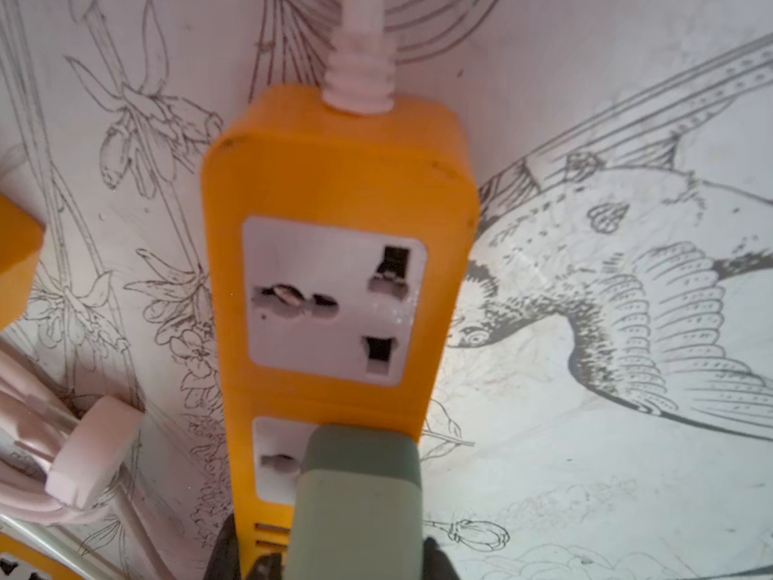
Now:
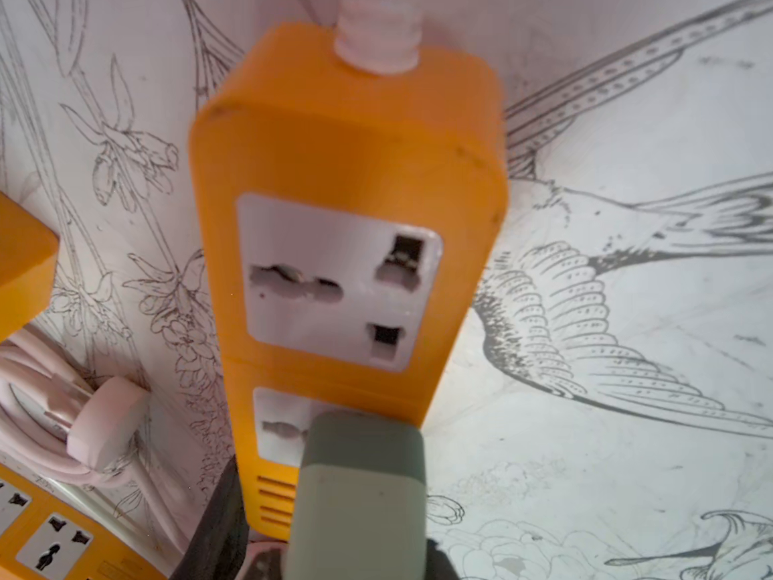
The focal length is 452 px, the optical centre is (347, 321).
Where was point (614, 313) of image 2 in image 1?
[729, 323]
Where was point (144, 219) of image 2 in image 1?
[164, 207]
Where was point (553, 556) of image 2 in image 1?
[600, 579]
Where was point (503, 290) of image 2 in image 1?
[606, 296]
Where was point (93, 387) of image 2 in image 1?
[75, 410]
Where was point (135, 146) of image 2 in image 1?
[164, 115]
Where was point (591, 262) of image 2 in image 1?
[715, 266]
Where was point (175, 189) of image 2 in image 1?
hidden
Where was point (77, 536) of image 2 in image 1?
[32, 578]
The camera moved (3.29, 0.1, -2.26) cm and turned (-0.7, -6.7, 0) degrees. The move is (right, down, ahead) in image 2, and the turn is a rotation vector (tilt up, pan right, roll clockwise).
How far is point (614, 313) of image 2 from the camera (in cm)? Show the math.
In image 1: (729, 323)
Lens distortion: small
With the camera's turn undone = (729, 323) rotated by (0.7, 6.7, 0) degrees = (830, 317)
Shift in x = 830 − 614 = 216 px
Pixels from centre = 830 − 347 = 483 px
Depth = (focal length × move right − pixels from centre × move ahead) / shift = (452 × 3.29 − 483 × (-2.26)) / 216 = (1487.08 − (-1091.58)) / 216 = 2578.66 / 216 = 11.9 cm
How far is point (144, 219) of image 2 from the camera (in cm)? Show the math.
In image 1: (164, 207)
Lens distortion: small
With the camera's turn undone = (164, 207) rotated by (0.7, 6.7, 0) degrees = (223, 206)
Shift in x = 223 − 144 = 79 px
Pixels from centre = 223 − 347 = -124 px
Depth = (focal length × move right − pixels from centre × move ahead) / shift = (452 × 3.29 − (-124) × (-2.26)) / 79 = (1487.08 − 280.24) / 79 = 1206.84 / 79 = 15.3 cm
